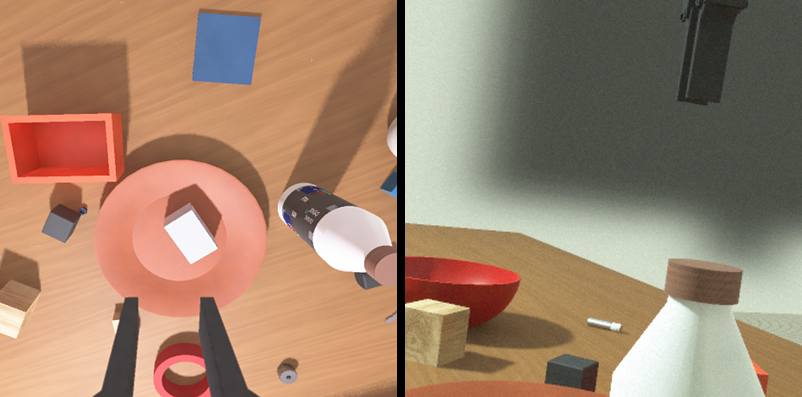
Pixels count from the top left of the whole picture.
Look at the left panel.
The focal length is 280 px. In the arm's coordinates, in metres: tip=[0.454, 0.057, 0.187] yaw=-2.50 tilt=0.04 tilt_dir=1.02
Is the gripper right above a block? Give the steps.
Block: pixel (190, 233)
Going straight down, the gripper lands at: (169, 189)
Gap right in the image ≈ 0.027 m
Gap up in the image ≈ -0.050 m
Image right, in the arm's axes = (cos(yaw), sin(yaw)) = (cos(-2.50), sin(-2.50)) = (-0.801, -0.598)
Image up, in the arm's axes = (-sin(yaw), cos(yaw)) = (0.598, -0.801)
Move = gap right × image right + gap up × image up = 0.027 × (-0.801, -0.598) + (-0.050) × (0.598, -0.801) = (-0.052, 0.024) m
Goal = tip + move = (0.454, 0.057) + (-0.052, 0.024) = (0.402, 0.081) m
Distance to move = √((-0.052)² + 0.024²) = 0.057 m
Lined up (within 0.02 m)? 0.057 ≥ 0.02, so no
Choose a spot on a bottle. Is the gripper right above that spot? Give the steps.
Bottle: pixel (344, 234)
Going straight down, the gripper lands at: (169, 189)
Gap right in the image ≈ 0.158 m
Gap up in the image ≈ -0.008 m
Image right, in the arm's axes = (cos(yaw), sin(yaw)) = (cos(-2.50), sin(-2.50)) = (-0.801, -0.598)
Image up, in the arm's axes = (-sin(yaw), cos(yaw)) = (0.598, -0.801)
Move = gap right × image right + gap up × image up = 0.158 × (-0.801, -0.598) + (-0.008) × (0.598, -0.801) = (-0.131, -0.088) m
Goal = tip + move = (0.454, 0.057) + (-0.131, -0.088) = (0.323, -0.031) m
Distance to move = √((-0.131)² + (-0.088)²) = 0.158 m
Lined up (within 0.02 m)? 0.158 ≥ 0.02, so no
